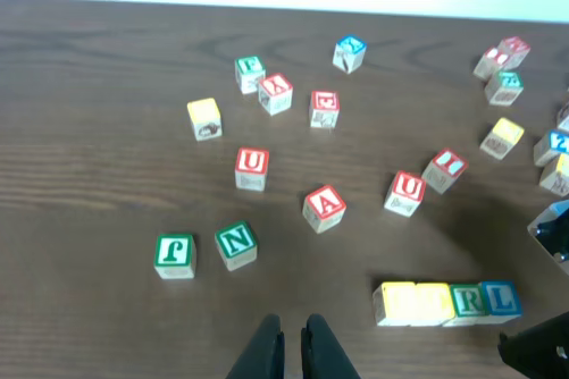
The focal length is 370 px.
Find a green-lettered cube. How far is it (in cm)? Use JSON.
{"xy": [467, 296], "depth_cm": 31.5}
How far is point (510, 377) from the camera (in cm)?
31.3
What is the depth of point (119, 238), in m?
0.347
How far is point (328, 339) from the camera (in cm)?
8.0
